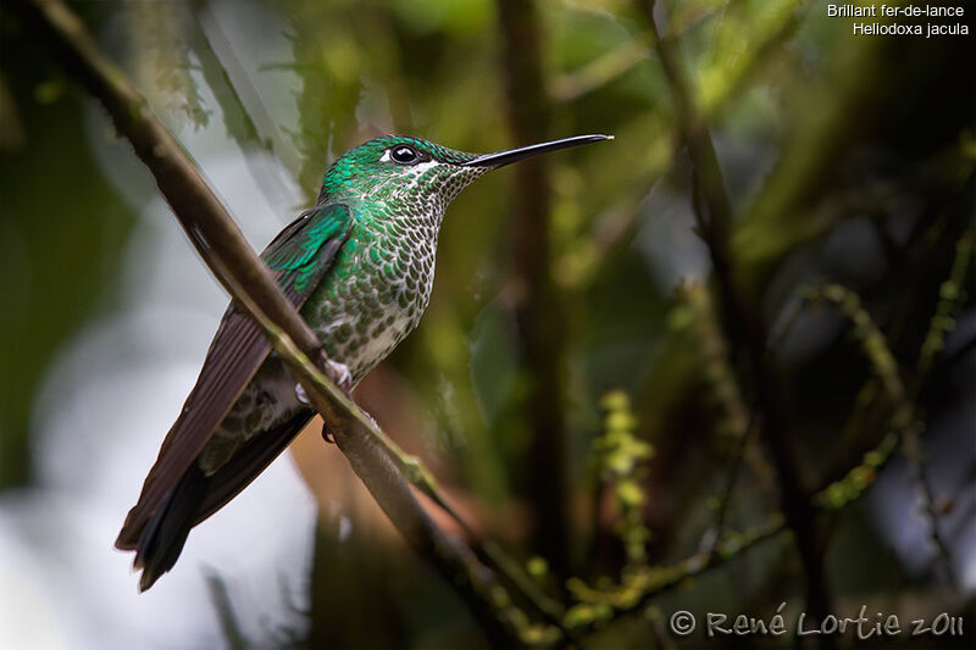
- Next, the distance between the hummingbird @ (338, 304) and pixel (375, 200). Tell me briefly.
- Straight line: 1.9 centimetres.
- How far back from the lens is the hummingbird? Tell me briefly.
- Depth: 22.9 centimetres.
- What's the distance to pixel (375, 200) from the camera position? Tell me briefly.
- Looks like 23.5 centimetres.
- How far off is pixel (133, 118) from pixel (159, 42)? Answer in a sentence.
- It's about 4.5 centimetres.
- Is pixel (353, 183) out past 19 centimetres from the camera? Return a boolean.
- true
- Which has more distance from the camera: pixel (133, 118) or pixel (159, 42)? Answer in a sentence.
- Pixel (159, 42) sits farther back.
